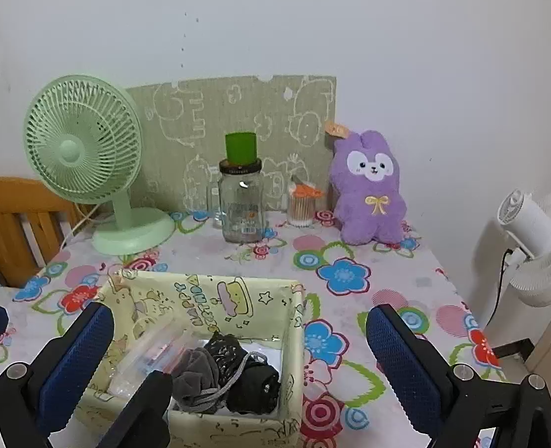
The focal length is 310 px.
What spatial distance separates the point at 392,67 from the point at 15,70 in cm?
88.2

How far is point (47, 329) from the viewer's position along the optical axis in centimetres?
31.7

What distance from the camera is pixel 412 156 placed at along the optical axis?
61.2cm

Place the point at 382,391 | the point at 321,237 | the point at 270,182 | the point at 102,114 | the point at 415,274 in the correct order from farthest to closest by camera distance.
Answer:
1. the point at 270,182
2. the point at 321,237
3. the point at 415,274
4. the point at 102,114
5. the point at 382,391

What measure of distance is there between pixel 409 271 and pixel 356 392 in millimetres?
243

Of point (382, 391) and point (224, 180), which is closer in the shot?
point (382, 391)

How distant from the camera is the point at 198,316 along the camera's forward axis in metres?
0.30

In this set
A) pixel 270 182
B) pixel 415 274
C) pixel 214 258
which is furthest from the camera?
pixel 270 182

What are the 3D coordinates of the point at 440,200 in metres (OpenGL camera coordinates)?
(0.399, 0.053, -0.658)

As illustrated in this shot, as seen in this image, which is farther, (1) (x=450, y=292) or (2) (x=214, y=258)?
(2) (x=214, y=258)

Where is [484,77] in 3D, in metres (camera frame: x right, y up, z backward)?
(0.495, 0.327, -0.524)

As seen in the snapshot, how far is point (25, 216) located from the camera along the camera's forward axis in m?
0.65

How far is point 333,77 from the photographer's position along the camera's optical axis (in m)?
0.54

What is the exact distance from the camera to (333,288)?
422mm

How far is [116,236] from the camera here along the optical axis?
51.8cm

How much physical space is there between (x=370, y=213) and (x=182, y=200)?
1.306 ft

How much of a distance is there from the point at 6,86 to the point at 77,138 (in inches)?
18.88

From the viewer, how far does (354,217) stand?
1.692ft

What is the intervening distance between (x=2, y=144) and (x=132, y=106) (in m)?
0.56

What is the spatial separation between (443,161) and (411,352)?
66.0 cm

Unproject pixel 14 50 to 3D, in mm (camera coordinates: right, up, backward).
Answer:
(-631, 436, -452)

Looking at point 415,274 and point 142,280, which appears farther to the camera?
point 415,274

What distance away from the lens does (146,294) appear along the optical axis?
0.30 m
